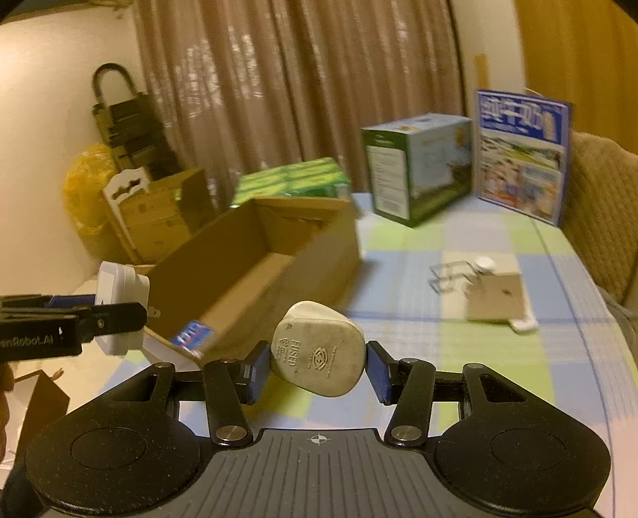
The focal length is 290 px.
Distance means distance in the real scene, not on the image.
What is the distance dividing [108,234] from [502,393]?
5.709 ft

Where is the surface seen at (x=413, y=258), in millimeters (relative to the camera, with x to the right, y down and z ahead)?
(171, -32, 521)

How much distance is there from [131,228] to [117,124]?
0.78 m

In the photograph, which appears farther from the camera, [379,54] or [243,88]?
[243,88]

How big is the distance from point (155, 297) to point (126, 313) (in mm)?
277

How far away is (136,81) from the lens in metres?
1.45

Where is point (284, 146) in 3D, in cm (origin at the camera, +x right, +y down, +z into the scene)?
(-19.9, -74.6, 160.2)

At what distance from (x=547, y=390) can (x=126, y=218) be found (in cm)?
160.2

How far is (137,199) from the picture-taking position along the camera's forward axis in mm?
1156

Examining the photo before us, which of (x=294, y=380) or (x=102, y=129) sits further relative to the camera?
(x=102, y=129)

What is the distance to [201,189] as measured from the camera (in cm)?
126.2

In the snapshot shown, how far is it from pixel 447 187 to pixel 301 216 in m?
0.36

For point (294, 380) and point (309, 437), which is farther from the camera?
point (294, 380)

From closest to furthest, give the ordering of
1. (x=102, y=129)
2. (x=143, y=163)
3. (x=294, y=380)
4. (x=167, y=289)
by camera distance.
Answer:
(x=294, y=380), (x=167, y=289), (x=102, y=129), (x=143, y=163)

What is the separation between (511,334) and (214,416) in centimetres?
40.1

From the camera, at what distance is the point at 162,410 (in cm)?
6.1

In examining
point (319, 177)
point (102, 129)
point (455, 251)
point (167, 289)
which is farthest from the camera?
point (102, 129)

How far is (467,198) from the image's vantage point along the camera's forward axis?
0.68m

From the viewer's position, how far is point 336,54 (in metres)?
1.23

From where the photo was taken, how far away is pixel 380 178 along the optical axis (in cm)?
60.5

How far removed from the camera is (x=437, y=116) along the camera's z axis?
2.028ft

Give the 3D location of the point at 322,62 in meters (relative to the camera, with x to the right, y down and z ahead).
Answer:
(0.018, -1.067, 1.219)

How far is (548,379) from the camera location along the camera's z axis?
26.7cm
